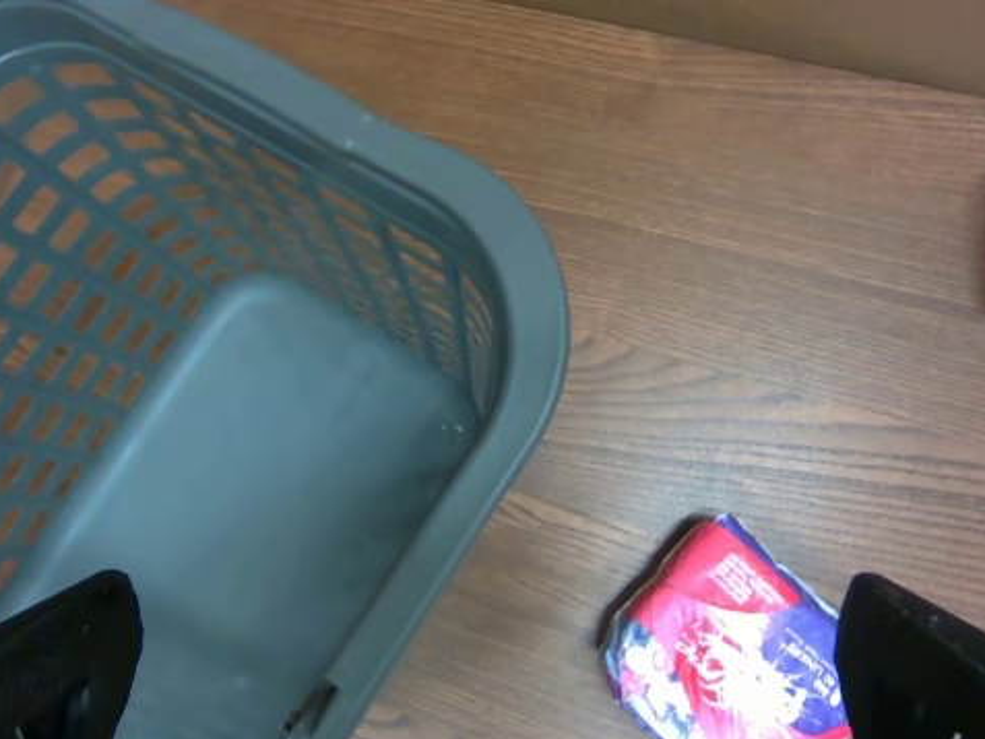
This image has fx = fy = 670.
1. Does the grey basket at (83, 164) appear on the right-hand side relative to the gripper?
No
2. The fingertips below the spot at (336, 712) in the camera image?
No
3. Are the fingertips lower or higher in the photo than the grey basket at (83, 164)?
Lower
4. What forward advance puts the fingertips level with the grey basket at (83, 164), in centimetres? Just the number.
28.3
